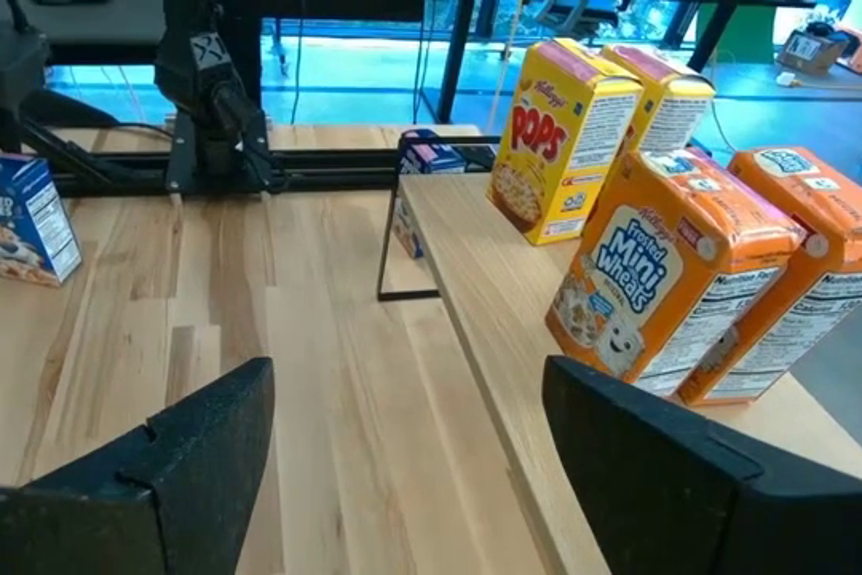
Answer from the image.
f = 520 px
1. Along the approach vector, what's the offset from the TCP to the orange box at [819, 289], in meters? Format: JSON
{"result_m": 0.114}
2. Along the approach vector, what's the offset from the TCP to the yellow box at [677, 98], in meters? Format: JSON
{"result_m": 0.245}
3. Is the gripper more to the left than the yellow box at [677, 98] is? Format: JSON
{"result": true}
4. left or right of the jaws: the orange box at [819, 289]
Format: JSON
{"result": "right"}
